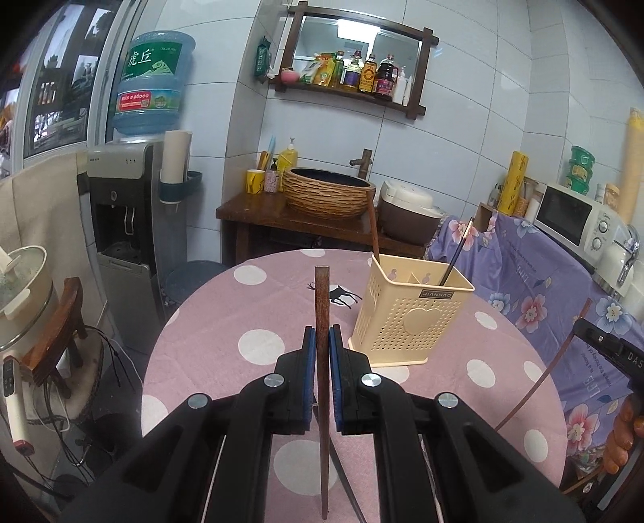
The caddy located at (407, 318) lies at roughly 29.9 cm from the camera.
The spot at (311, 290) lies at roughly 49.3 cm from the camera.
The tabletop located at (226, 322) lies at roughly 36.9 cm from the camera.
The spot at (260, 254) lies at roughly 103.0 cm from the camera.
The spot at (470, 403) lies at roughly 29.5 cm from the camera.
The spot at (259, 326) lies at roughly 37.9 cm from the camera.
